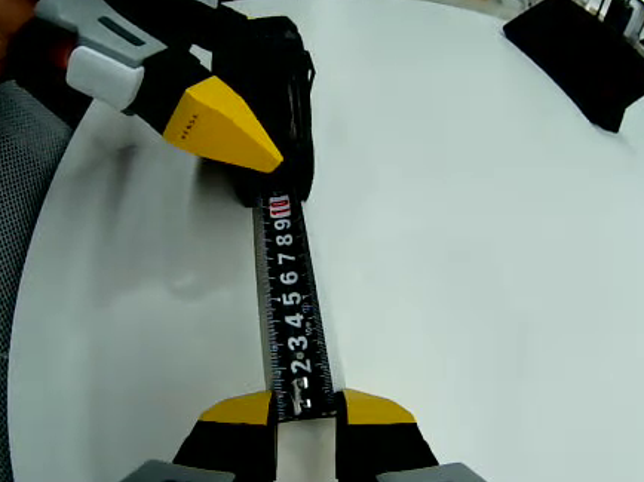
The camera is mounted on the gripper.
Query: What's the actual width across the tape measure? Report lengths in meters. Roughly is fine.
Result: 0.02 m
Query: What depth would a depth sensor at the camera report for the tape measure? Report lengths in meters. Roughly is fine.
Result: 0.11 m
